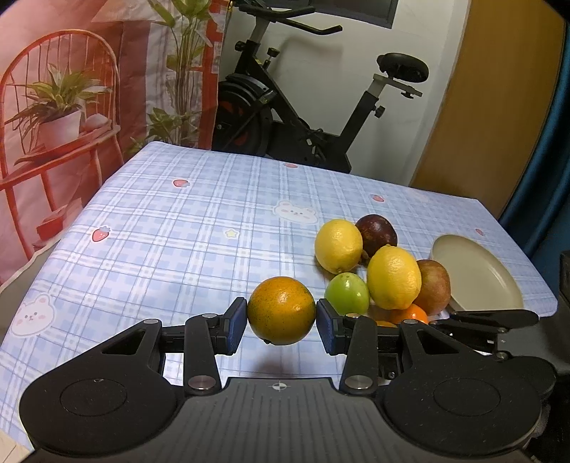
The whole cream plate at 477,277 appears at a camera distance of 34cm.
From the look of it, the spot at 307,64 is 111cm from the camera.
Comparing how far the spot at 93,178 and the checked tabletop at 199,228 are from the camera, the farther is the spot at 93,178.
Between the spot at 120,139 and the whole cream plate at 477,277, the distance is 99cm.
The straight-line distance between the checked tabletop at 199,228 and the spot at 223,128 is 101cm.
Along the camera's viewing axis, the spot at 233,342 is 10cm out.
